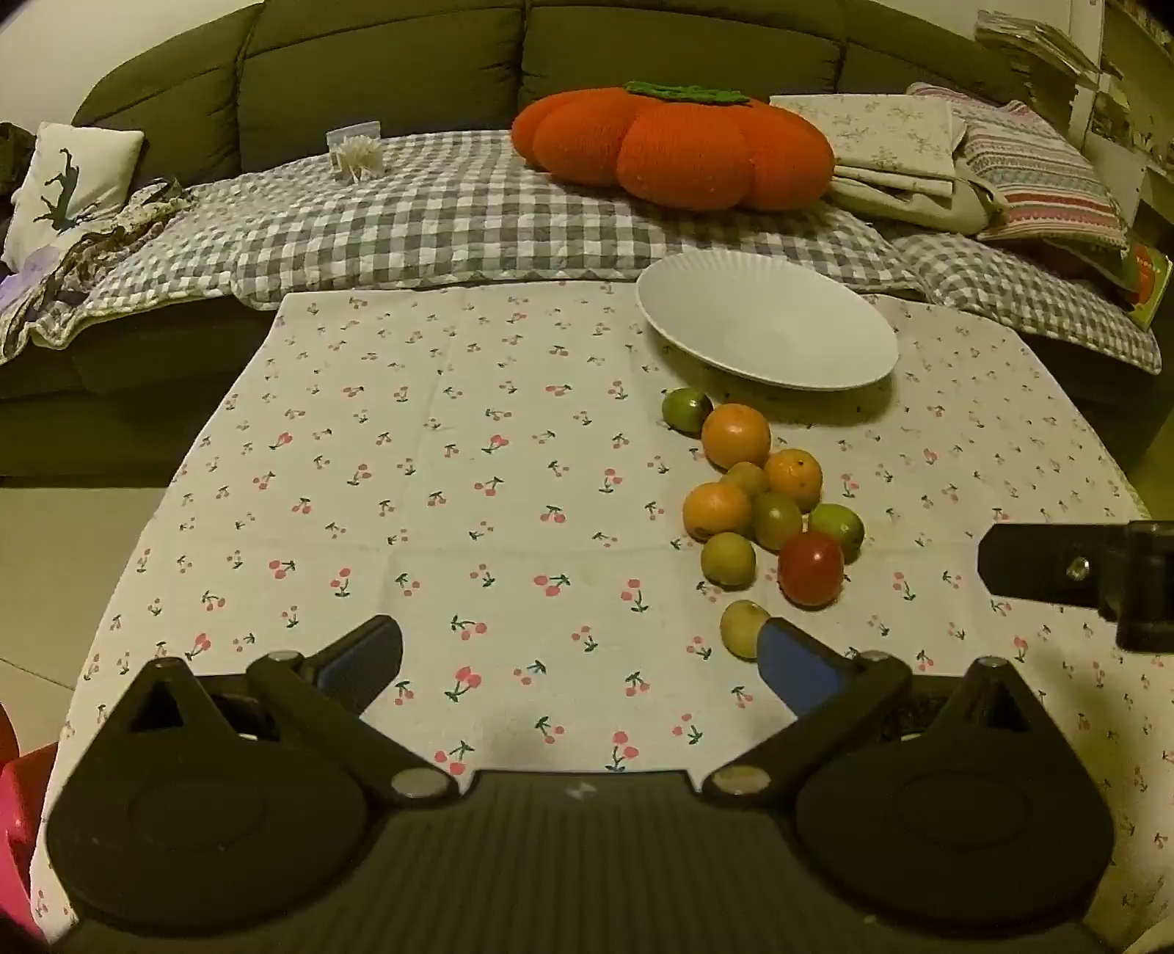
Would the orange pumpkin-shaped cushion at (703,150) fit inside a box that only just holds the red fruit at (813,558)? No.
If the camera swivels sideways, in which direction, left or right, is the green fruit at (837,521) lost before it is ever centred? Left.
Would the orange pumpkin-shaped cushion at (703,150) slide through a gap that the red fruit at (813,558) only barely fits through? No.
